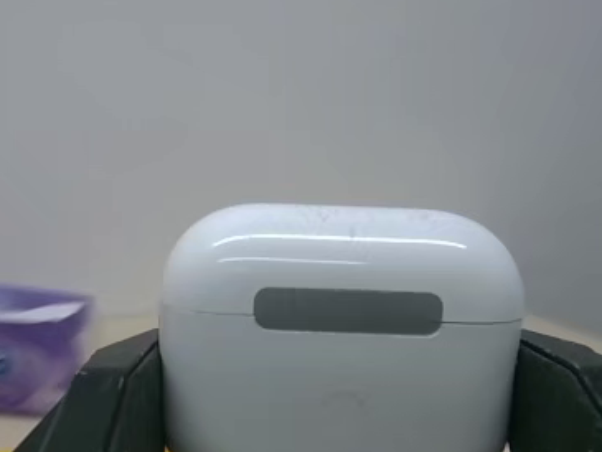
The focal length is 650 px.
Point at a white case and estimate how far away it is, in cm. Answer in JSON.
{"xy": [340, 340], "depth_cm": 8.5}
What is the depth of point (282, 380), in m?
0.086
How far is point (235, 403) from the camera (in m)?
0.088
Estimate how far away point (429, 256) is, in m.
0.084
